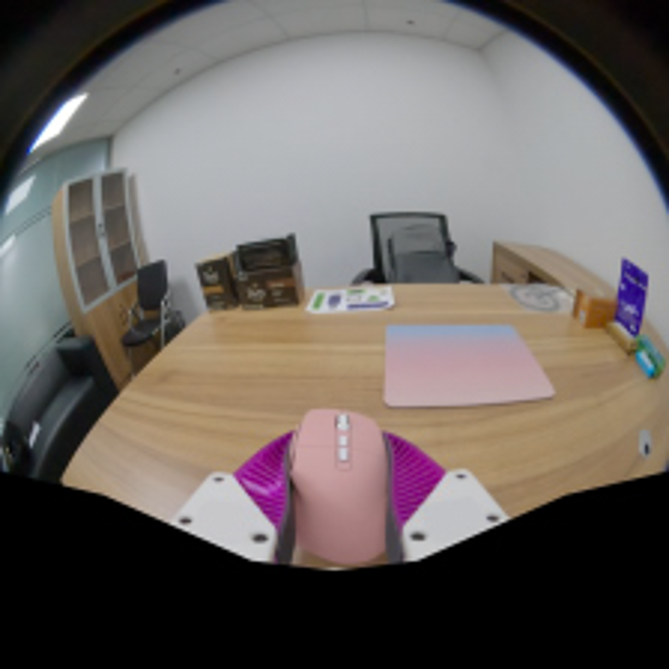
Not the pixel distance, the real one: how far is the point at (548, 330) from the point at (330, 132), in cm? about 169.6 centimetres
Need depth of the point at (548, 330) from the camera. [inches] about 16.0 inches
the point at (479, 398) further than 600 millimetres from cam no
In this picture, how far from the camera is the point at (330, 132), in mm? about 1351 millimetres
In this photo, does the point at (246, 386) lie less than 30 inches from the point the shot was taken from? yes
